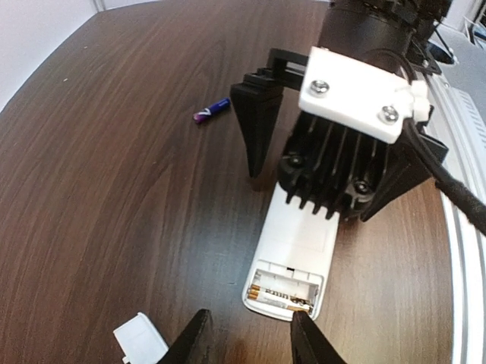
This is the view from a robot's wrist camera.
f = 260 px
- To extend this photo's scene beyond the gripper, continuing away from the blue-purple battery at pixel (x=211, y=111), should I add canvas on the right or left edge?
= right
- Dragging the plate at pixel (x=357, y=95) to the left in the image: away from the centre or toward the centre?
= toward the centre
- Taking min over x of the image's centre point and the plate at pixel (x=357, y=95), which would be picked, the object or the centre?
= the centre
